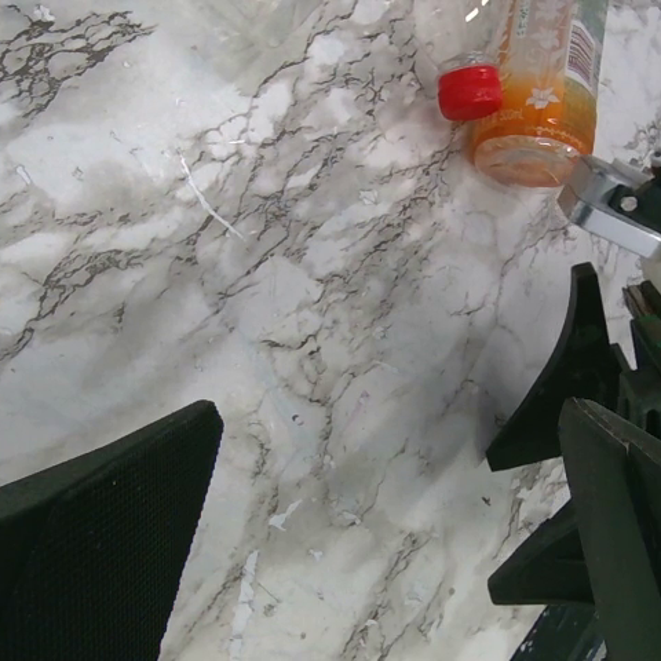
<question>Say whether the plastic bottle near [530, 138] is less than 30 centimeters from the pincer tips. True or false?</question>
<answer>true</answer>
